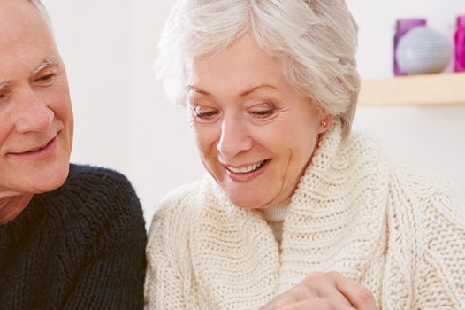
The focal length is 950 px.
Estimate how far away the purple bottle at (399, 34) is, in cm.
314.3
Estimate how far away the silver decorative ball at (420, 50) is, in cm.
302.3
